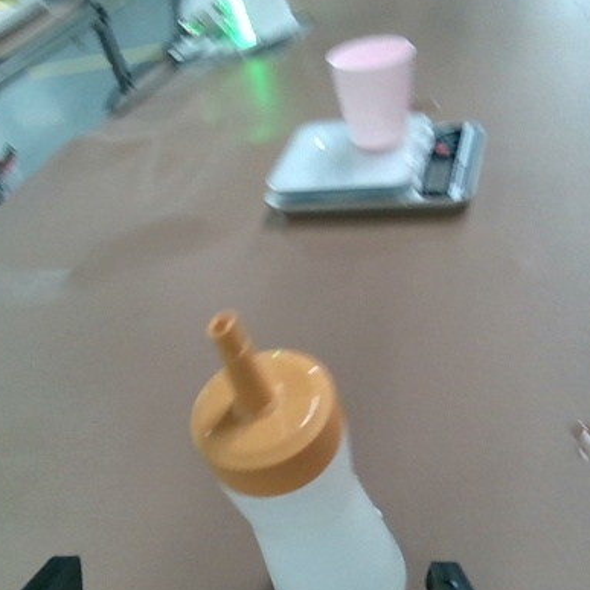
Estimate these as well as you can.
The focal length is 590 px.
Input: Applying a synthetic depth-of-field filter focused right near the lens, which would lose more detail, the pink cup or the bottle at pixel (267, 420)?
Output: The pink cup.
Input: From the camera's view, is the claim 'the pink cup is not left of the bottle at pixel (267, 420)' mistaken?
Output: No.
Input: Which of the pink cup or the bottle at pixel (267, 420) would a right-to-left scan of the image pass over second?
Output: The bottle.
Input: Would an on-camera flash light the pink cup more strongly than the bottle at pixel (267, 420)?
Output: No.
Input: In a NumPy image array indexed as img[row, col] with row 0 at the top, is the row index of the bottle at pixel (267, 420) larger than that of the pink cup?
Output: Yes.
